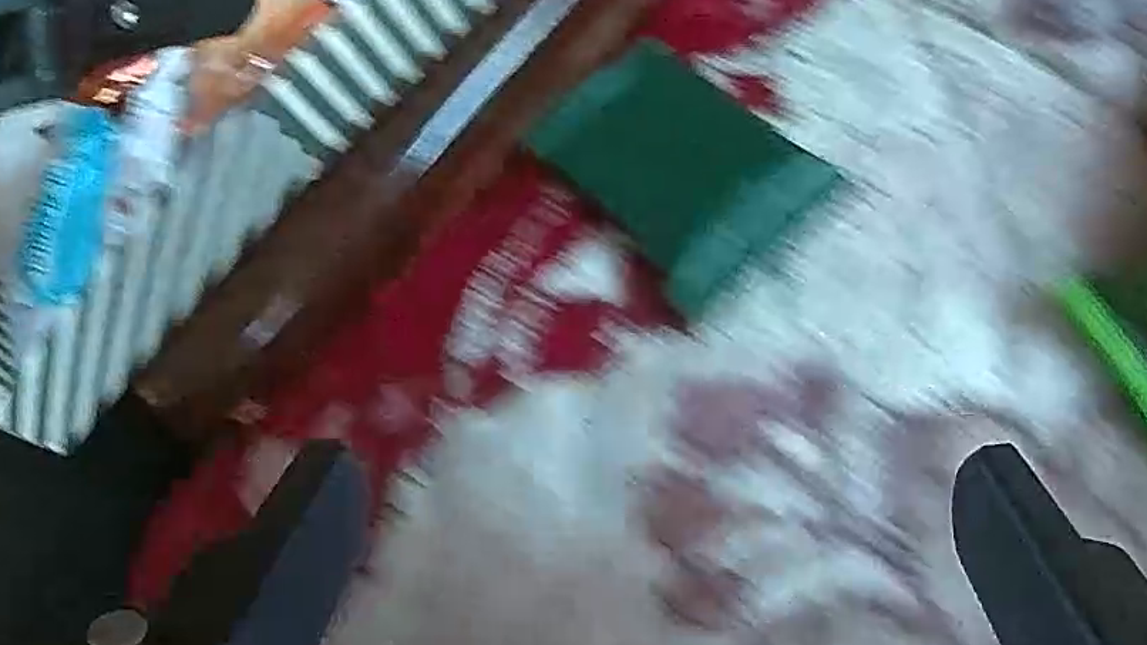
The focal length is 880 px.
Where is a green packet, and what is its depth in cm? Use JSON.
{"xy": [682, 165], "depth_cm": 23.5}
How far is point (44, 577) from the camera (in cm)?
23.4
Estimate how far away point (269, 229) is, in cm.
26.7
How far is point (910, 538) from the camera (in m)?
0.172
